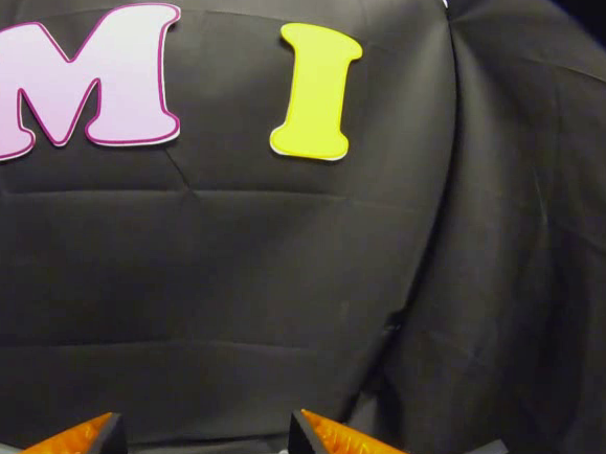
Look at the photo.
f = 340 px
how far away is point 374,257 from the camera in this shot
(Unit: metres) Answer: 0.700 m
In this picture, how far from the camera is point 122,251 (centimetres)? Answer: 52.4 cm
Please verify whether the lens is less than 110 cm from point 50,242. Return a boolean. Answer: True
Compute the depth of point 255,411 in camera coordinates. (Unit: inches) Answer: 28.9 in
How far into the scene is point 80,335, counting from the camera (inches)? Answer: 20.7 in
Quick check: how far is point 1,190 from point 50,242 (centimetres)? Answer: 14.9 cm
